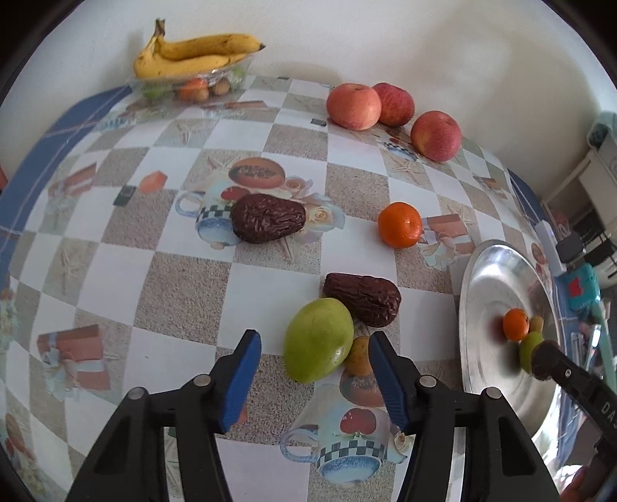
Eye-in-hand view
In this shot, the vertical image direction of the wrinkled brown date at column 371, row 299 with respect to the tangerine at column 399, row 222 is down.
Toward the green fruit at column 320, row 333, the tangerine must move in the image in this vertical direction: down.
